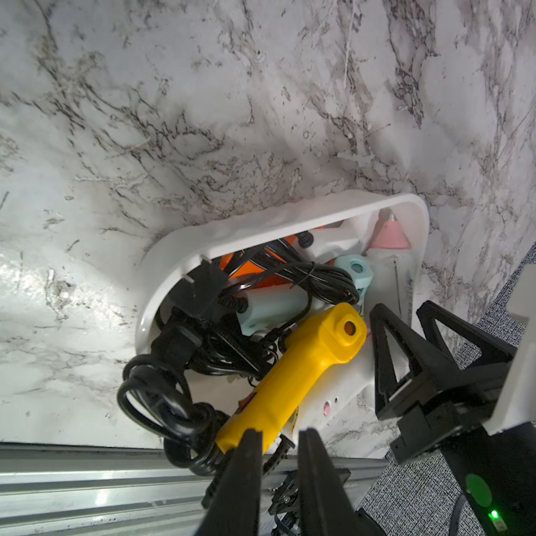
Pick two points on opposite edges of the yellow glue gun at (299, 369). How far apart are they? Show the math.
Actual size ~ 10.0 cm
Endpoints: (223, 451), (354, 310)
Apparent size = sqrt((354 - 223)**2 + (451 - 310)**2) = 192 px
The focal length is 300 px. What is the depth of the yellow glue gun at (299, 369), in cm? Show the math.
Depth = focal length * actual size / apparent size = 300 * 10.0 / 192 = 15.6 cm
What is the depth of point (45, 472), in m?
0.216
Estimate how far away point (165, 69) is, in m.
0.159
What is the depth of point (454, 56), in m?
0.279
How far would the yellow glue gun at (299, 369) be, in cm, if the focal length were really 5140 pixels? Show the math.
Depth = focal length * actual size / apparent size = 5140 * 10.0 / 192 = 267.7 cm
